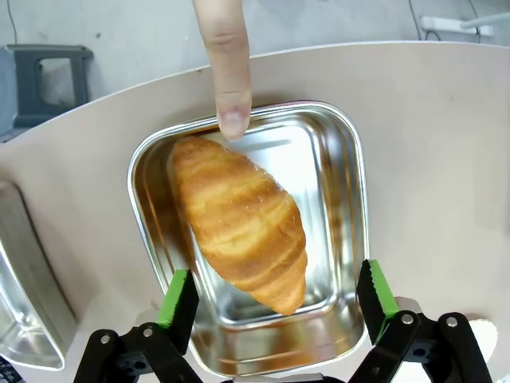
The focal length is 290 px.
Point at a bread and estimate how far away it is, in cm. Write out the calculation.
Location: (238, 223)
Endpoints: (205, 258), (278, 184)
Apparent size = sqrt((278 - 205)^2 + (258 - 184)^2) = 104 px
Actual size: about 6.4 cm
Depth = focal length * actual size / apparent size = 290 * 6.4 / 104 = 17.8 cm
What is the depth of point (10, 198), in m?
0.182
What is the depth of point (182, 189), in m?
0.170
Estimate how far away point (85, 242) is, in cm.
21.4
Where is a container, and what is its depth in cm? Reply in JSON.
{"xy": [351, 160], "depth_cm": 15.6}
